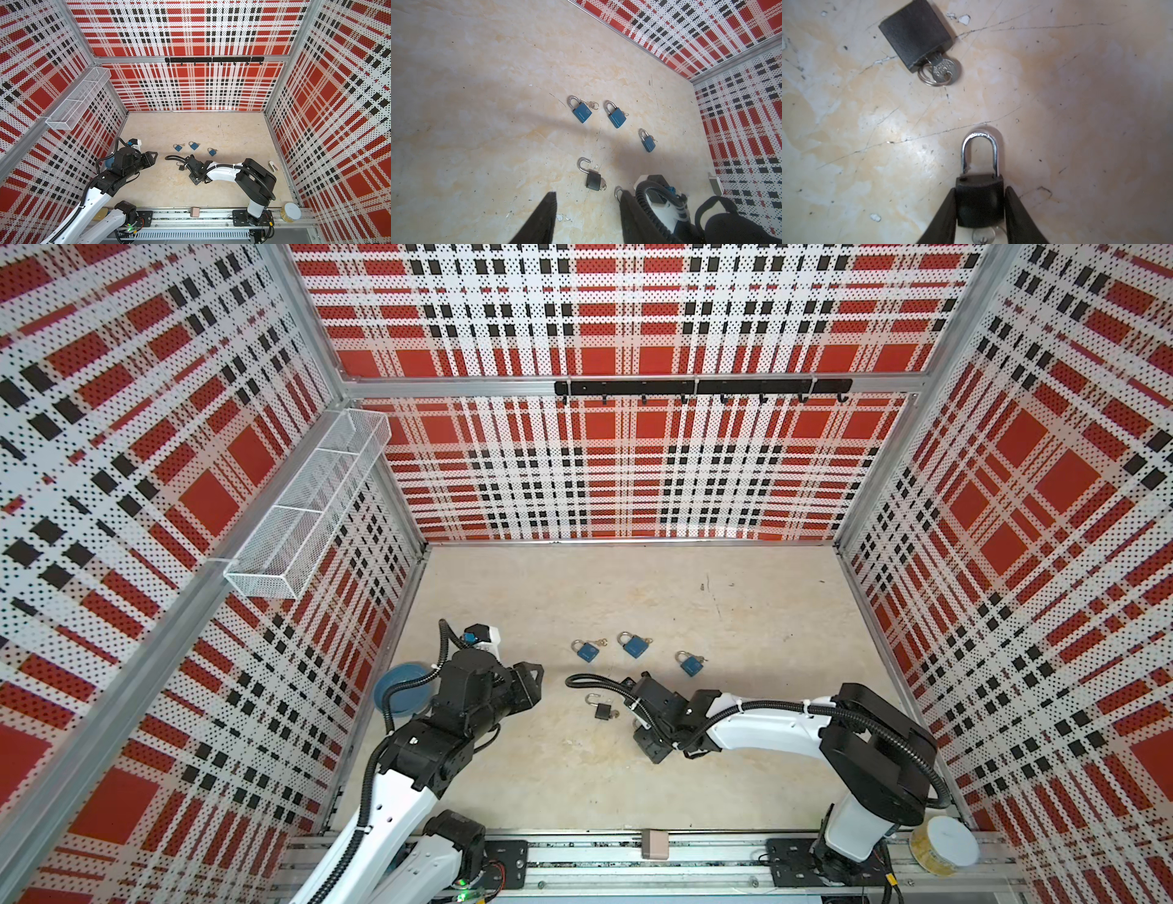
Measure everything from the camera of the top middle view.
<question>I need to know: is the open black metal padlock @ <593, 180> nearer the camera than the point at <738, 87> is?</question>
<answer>yes</answer>
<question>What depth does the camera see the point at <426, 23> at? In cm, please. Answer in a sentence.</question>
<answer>The point at <426, 23> has a depth from the camera of 24.2 centimetres.</answer>
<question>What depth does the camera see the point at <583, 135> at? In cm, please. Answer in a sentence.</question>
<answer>The z-distance from the camera to the point at <583, 135> is 33.5 centimetres.</answer>
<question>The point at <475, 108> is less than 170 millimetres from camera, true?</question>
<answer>no</answer>
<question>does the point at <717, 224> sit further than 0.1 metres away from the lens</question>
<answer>yes</answer>
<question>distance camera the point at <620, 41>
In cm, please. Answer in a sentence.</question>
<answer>Looking through the camera, the point at <620, 41> is about 52.4 centimetres away.</answer>
